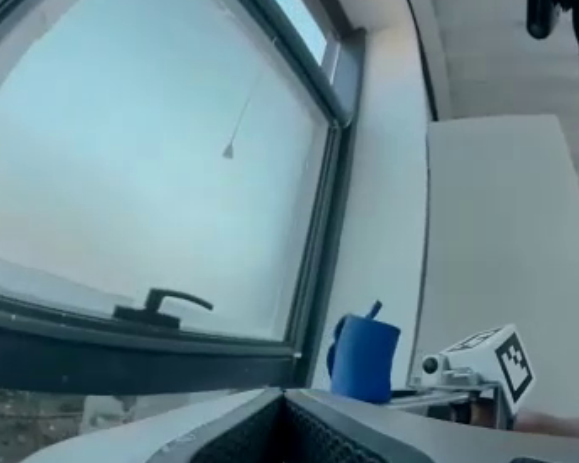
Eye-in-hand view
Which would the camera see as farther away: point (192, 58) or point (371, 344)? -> Point (192, 58)
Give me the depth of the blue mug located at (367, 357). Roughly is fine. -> About 16 cm
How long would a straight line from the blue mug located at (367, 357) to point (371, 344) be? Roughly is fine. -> About 1 cm
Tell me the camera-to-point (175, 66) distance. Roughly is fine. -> About 42 cm
